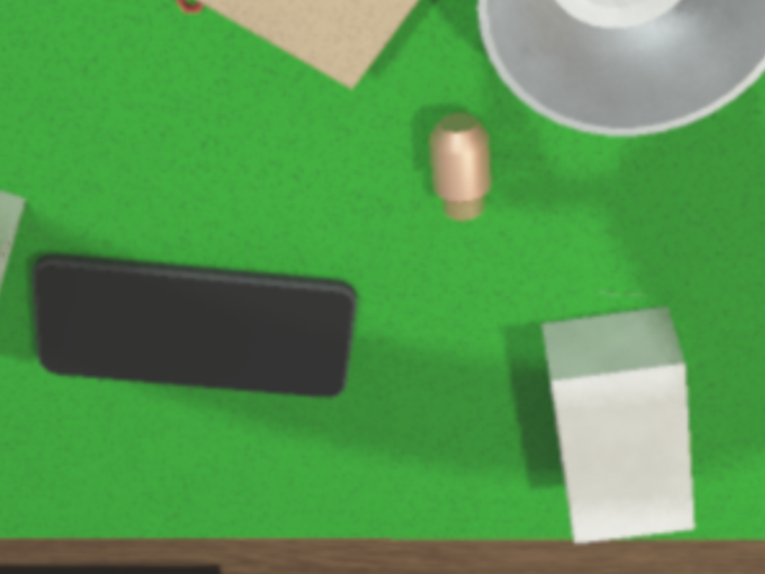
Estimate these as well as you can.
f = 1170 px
Approach-axis distance from fingertips to the plug at pixel x=459, y=166, please.
Options: 7 cm | 68 cm | 15 cm | 31 cm
Answer: 31 cm
How far in front of the tool tip does the spot at pixel x=101, y=279 sit along the tool axis, ignoring sideways offset?
Options: 47 cm | 23 cm | 16 cm | 33 cm
Answer: 33 cm
Say whether the arm needs to shift left or right to align with the plug at pixel x=459, y=166.
Options: left | right
Answer: right
On which side, left or right, of the fingers is the spot at pixel x=101, y=279?
Options: left | right
Answer: left
